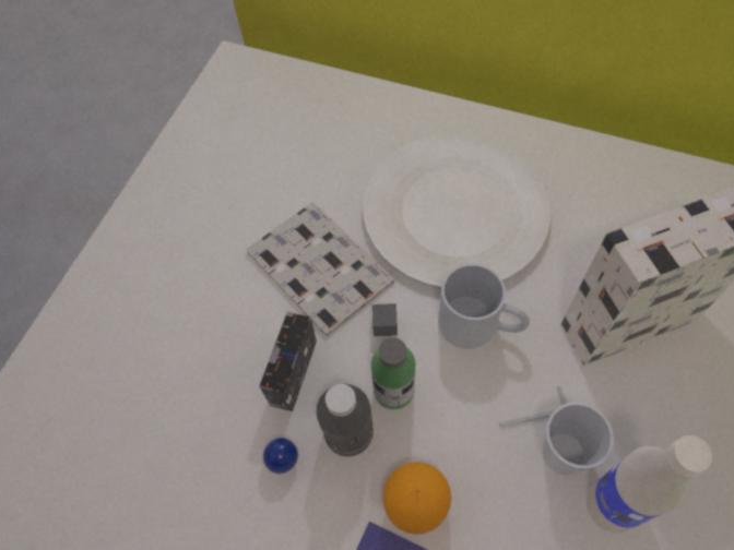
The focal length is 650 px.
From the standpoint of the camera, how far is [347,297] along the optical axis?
2.787 feet

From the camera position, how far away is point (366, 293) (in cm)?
85.1

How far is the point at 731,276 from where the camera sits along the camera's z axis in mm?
707

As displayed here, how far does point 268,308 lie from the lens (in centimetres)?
85.7

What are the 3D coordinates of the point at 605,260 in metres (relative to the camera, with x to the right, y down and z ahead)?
(0.245, -0.015, 0.655)

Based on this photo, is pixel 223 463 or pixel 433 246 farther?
pixel 433 246

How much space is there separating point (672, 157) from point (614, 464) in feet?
1.58

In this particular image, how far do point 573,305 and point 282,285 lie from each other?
0.37 m

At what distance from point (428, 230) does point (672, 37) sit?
17.14 inches

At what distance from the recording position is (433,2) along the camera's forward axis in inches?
38.63

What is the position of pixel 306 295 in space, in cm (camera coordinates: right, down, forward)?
(-7.8, 2.6, 85.4)

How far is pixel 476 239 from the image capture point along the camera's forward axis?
89.0 cm

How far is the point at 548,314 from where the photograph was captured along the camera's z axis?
83.3cm

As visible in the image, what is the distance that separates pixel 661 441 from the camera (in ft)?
2.45

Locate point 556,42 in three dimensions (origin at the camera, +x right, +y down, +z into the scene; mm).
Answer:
(284, -349, 959)

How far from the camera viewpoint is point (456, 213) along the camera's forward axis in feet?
2.99

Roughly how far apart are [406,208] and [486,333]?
0.23m

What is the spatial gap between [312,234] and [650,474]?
20.59 inches

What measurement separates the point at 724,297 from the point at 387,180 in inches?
19.08
